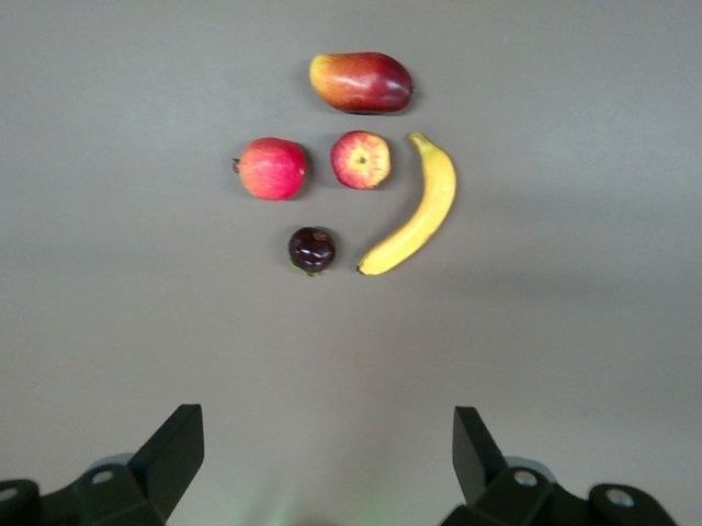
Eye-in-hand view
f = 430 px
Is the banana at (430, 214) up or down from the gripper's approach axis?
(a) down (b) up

b

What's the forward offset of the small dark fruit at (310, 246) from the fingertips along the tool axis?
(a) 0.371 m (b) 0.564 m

a

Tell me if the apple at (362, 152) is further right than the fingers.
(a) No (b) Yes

b

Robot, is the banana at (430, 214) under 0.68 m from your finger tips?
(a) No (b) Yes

b

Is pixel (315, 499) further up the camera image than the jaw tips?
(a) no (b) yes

a

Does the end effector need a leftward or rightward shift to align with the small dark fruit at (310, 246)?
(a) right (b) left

b

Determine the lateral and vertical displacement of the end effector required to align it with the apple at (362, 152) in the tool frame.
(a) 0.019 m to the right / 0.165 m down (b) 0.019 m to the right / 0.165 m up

b

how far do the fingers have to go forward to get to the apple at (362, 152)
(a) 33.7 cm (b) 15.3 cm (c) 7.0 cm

a

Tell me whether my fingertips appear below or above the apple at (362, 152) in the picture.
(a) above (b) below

b

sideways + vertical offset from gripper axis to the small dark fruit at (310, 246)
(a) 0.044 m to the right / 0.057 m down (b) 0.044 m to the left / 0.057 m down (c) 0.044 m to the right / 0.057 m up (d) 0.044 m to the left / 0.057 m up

d

